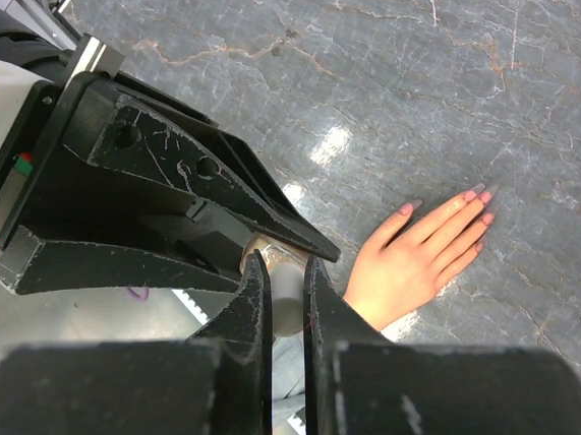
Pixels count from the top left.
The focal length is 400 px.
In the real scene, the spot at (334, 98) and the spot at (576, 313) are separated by 32.8 centimeters, point to point.
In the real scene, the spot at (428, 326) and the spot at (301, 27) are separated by 35.8 centimeters, point to point.
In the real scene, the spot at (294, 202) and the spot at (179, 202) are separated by 26.9 centimeters, point to point.
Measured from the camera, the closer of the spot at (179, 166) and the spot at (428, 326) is the spot at (179, 166).
